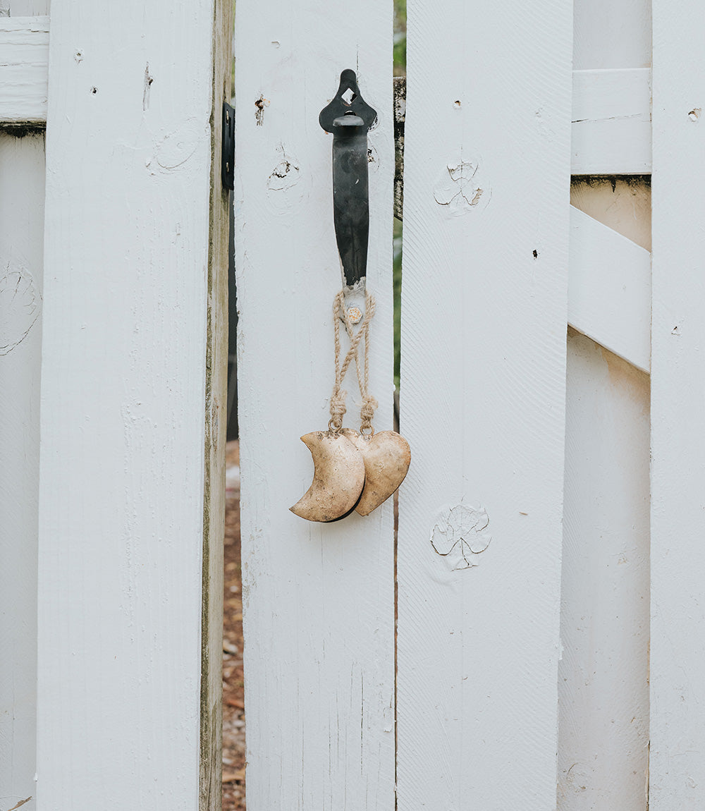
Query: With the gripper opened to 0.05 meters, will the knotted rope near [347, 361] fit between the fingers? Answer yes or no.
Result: yes
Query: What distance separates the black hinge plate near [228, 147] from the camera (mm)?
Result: around 834 millimeters
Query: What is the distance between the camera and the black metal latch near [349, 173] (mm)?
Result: around 769 millimeters
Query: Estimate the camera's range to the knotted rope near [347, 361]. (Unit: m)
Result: around 0.813 meters
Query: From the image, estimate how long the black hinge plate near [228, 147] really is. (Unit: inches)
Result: around 3.2 inches
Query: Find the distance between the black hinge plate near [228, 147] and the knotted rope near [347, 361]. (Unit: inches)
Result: around 9.1 inches
